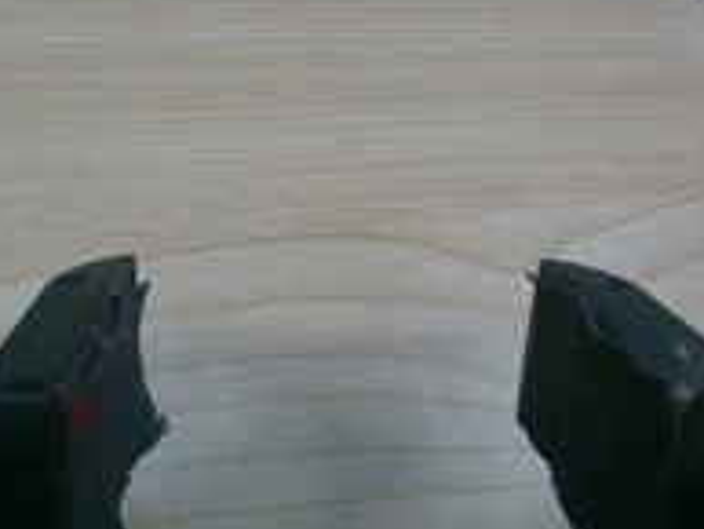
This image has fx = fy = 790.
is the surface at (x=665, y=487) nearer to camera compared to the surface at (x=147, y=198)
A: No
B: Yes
B
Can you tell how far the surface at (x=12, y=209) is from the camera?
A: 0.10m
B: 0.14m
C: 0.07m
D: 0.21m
B
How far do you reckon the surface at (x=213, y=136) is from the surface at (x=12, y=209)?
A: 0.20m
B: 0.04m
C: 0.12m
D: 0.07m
B
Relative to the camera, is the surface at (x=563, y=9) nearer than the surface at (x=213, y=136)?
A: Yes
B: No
B
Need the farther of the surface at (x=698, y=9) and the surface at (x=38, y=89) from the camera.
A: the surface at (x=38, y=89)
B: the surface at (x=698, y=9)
B
